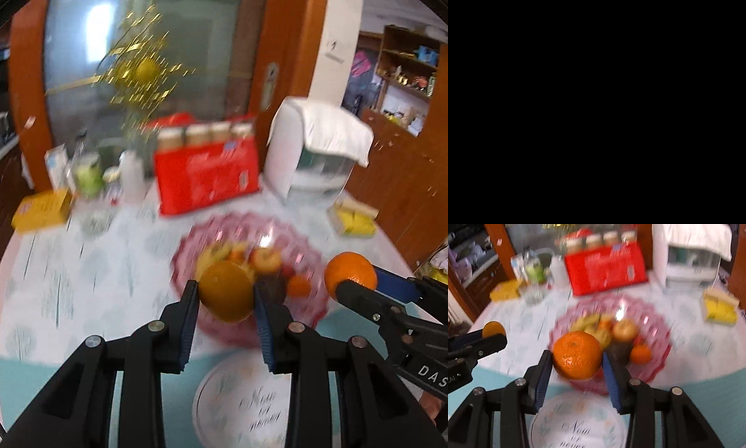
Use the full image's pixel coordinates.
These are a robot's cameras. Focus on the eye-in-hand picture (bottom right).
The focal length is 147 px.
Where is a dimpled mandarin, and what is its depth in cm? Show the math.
Pixel: (577, 354)
Edges: (552, 355), (602, 355)
Size in pixels = 602 − 552 = 50 px
True size ≈ 4.0 cm
Depth = focal length × true size ÷ size in pixels = 147 × 4.0 ÷ 50 = 11.8 cm
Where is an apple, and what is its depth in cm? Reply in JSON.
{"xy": [625, 329], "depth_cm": 31.7}
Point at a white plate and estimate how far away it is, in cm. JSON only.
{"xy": [552, 426], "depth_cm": 24.4}
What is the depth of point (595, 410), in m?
0.26
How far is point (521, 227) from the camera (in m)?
0.58
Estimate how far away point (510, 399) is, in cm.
6.1
